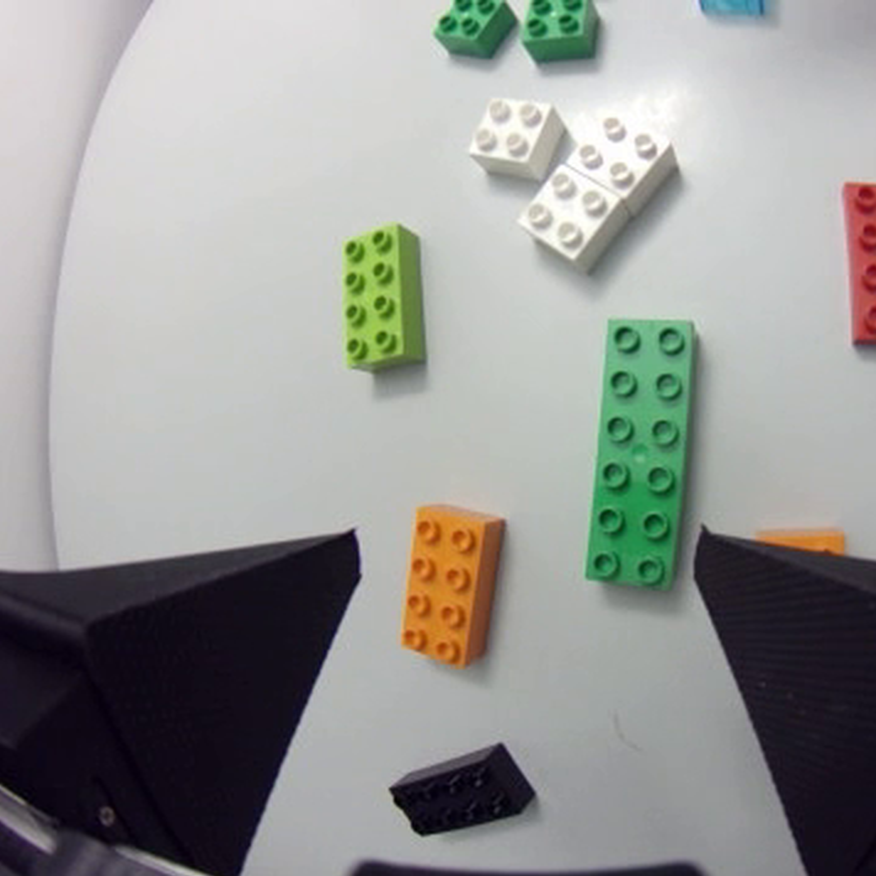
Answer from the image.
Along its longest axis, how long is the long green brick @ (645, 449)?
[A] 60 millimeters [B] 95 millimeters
B
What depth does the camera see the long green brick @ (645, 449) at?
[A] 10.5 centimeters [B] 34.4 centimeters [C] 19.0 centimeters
C
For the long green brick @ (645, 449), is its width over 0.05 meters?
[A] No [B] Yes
A
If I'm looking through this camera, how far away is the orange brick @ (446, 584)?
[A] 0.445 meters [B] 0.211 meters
B
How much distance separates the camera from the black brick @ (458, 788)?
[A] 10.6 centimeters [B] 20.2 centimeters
B
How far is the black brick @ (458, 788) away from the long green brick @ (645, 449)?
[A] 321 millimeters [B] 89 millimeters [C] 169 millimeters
C
